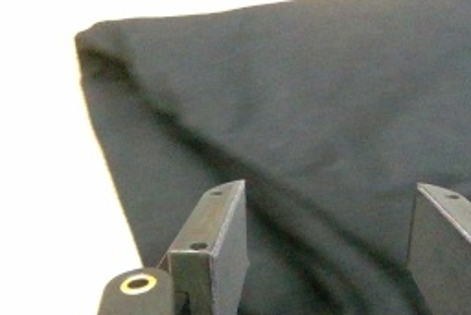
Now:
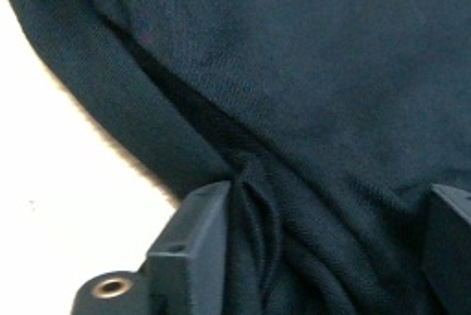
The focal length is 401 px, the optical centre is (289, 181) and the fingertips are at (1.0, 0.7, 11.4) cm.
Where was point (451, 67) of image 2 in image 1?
[431, 95]
